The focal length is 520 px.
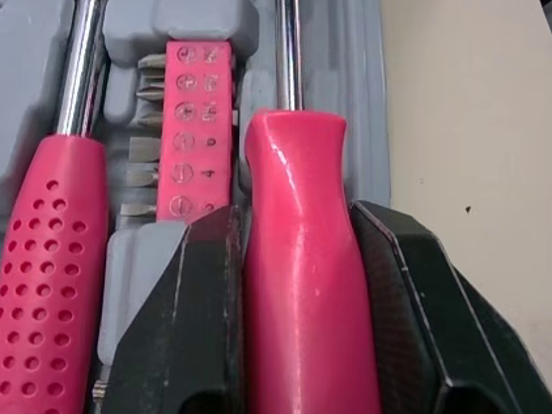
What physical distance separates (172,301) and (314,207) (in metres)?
0.03

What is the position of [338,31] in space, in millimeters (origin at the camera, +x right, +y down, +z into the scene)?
(15, -43, 124)

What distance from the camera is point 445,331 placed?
0.06 meters

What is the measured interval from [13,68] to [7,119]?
0.01 meters

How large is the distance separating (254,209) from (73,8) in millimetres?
83

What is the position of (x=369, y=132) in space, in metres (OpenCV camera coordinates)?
(0.021, -0.017, 0.113)

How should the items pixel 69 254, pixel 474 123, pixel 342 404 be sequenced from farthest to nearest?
pixel 474 123
pixel 69 254
pixel 342 404

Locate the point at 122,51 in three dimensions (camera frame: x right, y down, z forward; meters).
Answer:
(-0.038, -0.038, 0.123)

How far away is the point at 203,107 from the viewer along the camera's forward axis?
11.3cm

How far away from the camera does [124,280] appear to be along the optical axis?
101 mm

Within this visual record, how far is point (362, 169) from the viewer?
11.0cm

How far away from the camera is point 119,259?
0.10 meters

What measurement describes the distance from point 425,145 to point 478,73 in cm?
3.0

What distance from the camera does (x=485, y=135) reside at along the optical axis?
0.449 ft

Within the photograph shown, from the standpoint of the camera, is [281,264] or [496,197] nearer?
[281,264]

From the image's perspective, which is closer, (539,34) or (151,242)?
(151,242)

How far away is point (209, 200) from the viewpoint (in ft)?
0.34

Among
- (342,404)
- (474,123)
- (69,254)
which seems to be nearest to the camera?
(342,404)

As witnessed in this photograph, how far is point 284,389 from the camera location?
7.0 cm

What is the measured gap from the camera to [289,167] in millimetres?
91

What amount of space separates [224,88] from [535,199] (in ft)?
0.28

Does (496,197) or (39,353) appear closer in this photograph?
(39,353)

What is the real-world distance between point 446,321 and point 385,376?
0.050 feet
